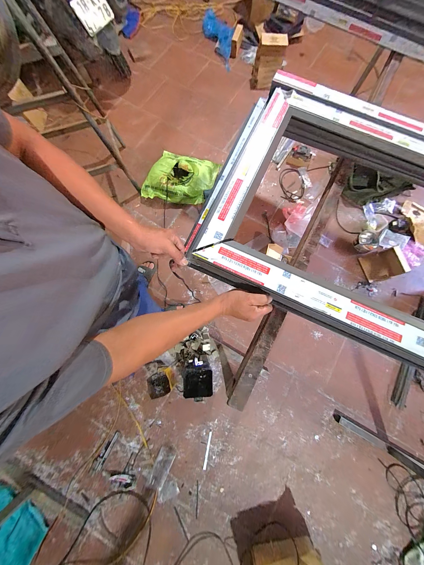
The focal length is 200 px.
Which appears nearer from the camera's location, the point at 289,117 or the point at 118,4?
the point at 289,117

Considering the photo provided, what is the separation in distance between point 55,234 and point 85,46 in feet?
6.745

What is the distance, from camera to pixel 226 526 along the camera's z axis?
44.84 inches

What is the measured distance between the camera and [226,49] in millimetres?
1654

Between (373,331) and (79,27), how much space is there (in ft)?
7.391

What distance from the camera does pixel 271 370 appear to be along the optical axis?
1.288 metres

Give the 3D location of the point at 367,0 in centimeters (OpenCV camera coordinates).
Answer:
(52.6, -95.4, 62.8)

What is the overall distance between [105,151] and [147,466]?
2.108m

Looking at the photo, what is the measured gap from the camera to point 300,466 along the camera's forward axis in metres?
1.170

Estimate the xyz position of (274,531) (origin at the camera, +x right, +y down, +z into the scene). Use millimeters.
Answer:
(332, 1285, 1103)

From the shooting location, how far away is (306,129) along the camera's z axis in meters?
0.557

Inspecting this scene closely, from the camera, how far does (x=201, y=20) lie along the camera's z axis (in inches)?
66.09

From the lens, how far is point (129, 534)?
1.189 m

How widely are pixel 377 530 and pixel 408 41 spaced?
219.4 cm

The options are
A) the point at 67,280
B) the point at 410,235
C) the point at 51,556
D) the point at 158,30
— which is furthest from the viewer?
the point at 158,30

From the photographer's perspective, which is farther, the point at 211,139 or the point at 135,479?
the point at 211,139

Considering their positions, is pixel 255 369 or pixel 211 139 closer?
pixel 255 369

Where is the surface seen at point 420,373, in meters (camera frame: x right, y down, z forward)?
(1.300, 0.558, 1.245)

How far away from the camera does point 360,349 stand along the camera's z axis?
126.5 cm

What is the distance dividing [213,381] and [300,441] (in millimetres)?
594

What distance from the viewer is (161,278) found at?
1.367 m

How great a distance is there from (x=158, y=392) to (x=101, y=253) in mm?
1042

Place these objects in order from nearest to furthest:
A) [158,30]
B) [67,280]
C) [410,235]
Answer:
1. [67,280]
2. [410,235]
3. [158,30]
